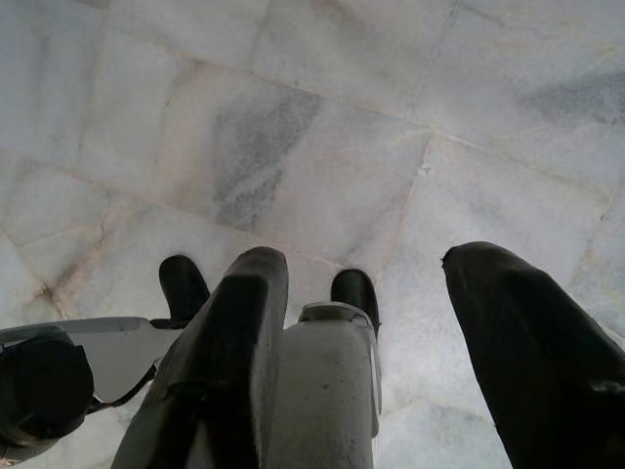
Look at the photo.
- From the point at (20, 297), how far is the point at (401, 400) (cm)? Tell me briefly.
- Taking depth into account, the point at (20, 297) and the point at (401, 400) are 69.9 centimeters apart.
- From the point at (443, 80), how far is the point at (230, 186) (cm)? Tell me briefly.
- Taking depth into account, the point at (443, 80) and the point at (230, 186) are 37.9 centimeters apart.
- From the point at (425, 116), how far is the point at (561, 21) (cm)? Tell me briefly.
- Taking depth into account, the point at (425, 116) and the point at (561, 21) are 24.0 centimeters apart.
